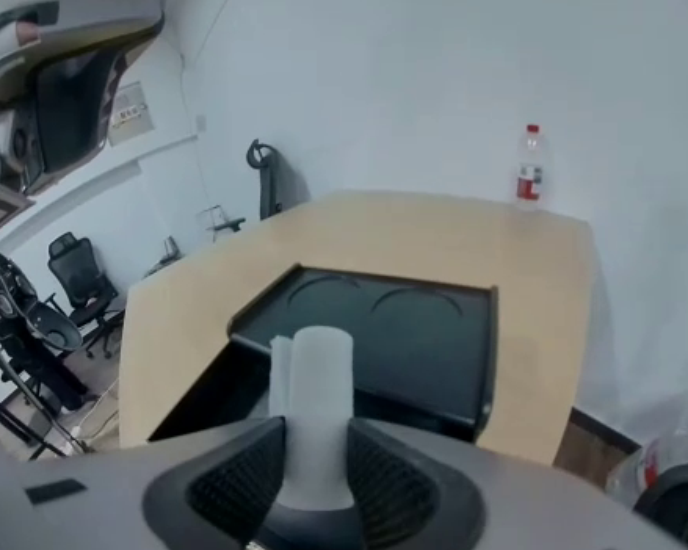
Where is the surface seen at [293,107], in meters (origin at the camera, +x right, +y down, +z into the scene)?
(-0.241, -0.879, 1.100)

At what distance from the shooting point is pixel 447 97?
0.635 meters

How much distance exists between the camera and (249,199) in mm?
1864

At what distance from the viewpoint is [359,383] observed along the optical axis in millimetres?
168

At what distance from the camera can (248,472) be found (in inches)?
2.41

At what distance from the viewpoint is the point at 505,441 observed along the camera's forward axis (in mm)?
156

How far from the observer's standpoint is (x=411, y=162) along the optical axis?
84.0 centimetres

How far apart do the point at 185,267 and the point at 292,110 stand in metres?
0.977

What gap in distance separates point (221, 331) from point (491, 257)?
1.639 ft

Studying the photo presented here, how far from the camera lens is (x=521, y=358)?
22.5 cm

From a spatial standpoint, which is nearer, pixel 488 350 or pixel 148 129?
pixel 488 350

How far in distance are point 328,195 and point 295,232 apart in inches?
18.54

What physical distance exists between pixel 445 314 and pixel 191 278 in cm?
64.2

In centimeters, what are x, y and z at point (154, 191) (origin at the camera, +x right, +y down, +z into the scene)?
(-193.3, -92.0, 198.6)

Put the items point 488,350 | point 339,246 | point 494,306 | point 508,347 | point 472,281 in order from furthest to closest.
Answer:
point 339,246
point 472,281
point 508,347
point 494,306
point 488,350

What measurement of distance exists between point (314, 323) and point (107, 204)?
287.4 cm

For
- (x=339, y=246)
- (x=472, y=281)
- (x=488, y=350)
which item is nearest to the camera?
(x=488, y=350)

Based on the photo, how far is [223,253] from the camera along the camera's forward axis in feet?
2.335

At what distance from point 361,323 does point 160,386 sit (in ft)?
1.016

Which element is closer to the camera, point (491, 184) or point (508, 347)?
point (508, 347)

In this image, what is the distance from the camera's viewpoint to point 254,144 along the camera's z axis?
51.43 inches

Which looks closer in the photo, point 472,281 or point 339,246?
point 472,281

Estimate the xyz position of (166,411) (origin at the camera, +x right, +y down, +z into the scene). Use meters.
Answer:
(-0.228, 0.173, 0.226)
